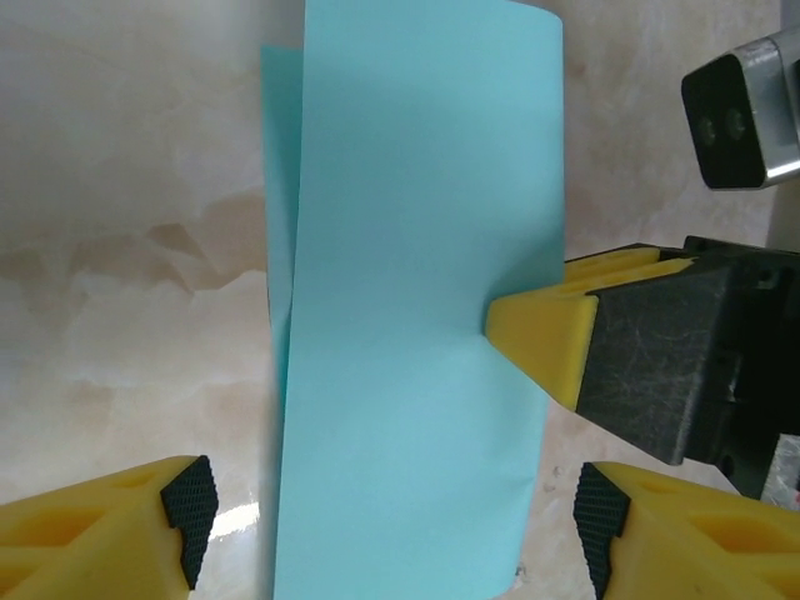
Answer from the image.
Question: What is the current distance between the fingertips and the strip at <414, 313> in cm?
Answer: 8.2

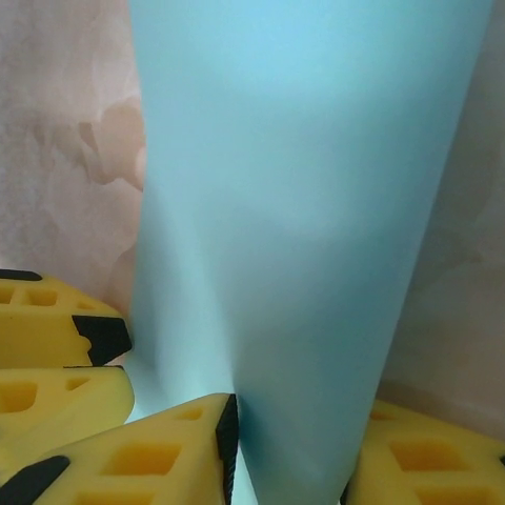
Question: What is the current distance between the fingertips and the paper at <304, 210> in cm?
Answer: 4.6

